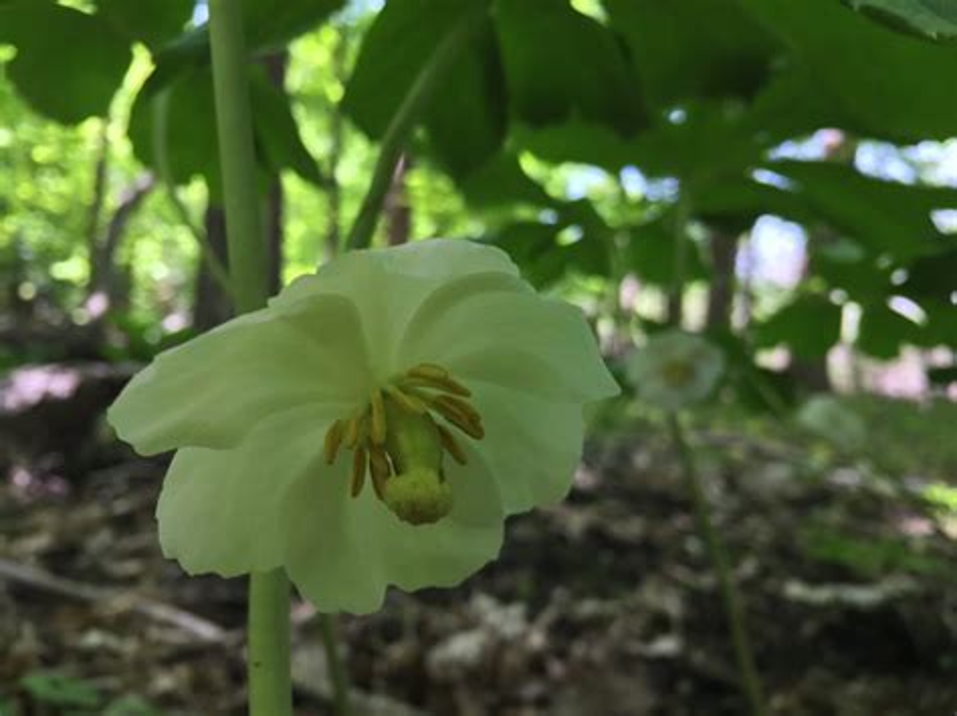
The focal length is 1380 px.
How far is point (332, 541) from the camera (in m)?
0.158
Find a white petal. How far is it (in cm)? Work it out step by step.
Pixel: (245, 376)
Endpoints: (114, 424), (360, 333)
Span in the image = √((360 - 114)² + (424 - 333)²) = 262 px
Real span ≈ 2.8 cm
Depth = focal length · real span / span in the image = 1380 · 2.8 / 262 = 14.7 cm
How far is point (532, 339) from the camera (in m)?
0.153
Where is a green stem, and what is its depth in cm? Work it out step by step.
Pixel: (404, 130)
Endpoints: (348, 247), (465, 13)
Span in the image = √((465 - 348)² + (247 - 13)²) = 262 px
Real span ≈ 3.2 cm
Depth = focal length · real span / span in the image = 1380 · 3.2 / 262 = 16.9 cm
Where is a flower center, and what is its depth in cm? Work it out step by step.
Pixel: (408, 440)
Endpoints: (380, 499), (443, 368)
Span in the image = √((443 - 380)² + (499 - 368)²) = 145 px
Real span ≈ 1.6 cm
Depth = focal length · real span / span in the image = 1380 · 1.6 / 145 = 15.2 cm
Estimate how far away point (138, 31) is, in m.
0.204
